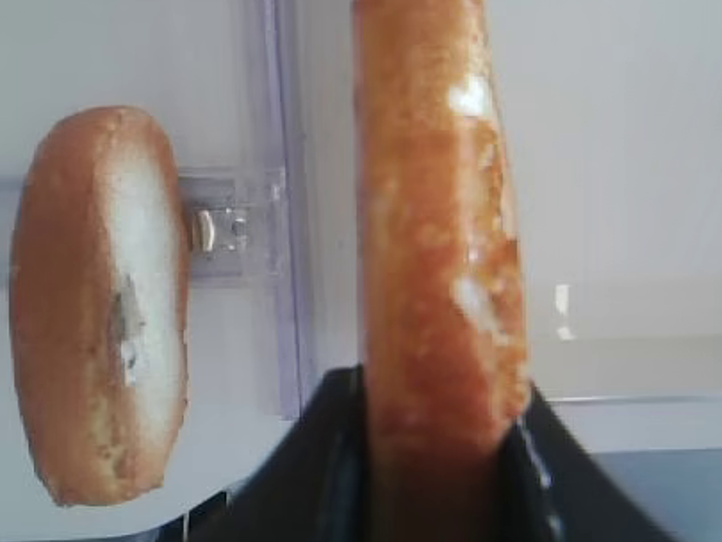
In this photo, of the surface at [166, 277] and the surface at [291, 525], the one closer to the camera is the surface at [291, 525].
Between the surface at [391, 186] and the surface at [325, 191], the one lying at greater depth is the surface at [325, 191].
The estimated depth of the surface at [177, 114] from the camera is 26.2 centimeters.
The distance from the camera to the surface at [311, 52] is 25.3 centimeters.
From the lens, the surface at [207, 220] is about 27.0 centimeters away.
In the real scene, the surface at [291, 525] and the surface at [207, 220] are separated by 20.3 centimeters, point to point.
